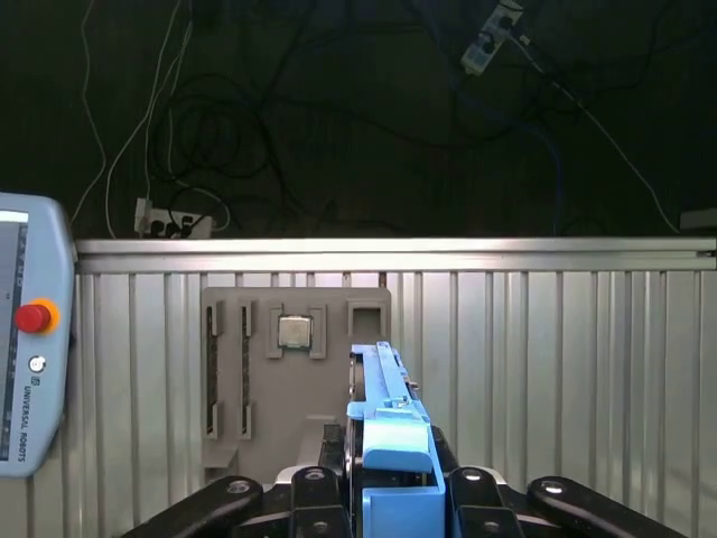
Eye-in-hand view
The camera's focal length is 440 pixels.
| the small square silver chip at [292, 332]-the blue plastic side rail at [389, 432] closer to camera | blue plastic side rail |
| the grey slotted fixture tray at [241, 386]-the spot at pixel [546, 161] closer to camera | grey slotted fixture tray at [241, 386] |
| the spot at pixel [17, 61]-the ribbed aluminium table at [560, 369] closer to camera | ribbed aluminium table at [560, 369] |
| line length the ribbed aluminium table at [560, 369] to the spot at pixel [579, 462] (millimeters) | 110 |
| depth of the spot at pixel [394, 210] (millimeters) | 1323 |
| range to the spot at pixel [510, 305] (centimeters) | 49.8 |
